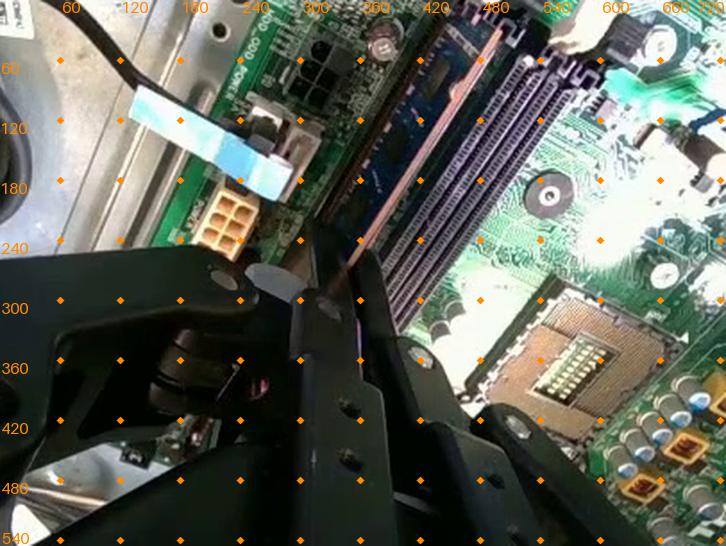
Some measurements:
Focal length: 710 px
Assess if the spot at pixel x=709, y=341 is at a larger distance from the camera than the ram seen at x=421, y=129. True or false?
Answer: true
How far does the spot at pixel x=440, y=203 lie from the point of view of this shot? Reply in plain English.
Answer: 6.6 in from the camera.
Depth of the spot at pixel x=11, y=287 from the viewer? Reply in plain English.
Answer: 3.2 in, roughly.
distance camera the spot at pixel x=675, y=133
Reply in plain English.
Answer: About 6.7 in.
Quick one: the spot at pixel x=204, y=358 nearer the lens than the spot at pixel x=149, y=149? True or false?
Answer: true
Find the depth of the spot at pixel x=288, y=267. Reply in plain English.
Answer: Approximately 6.5 in.
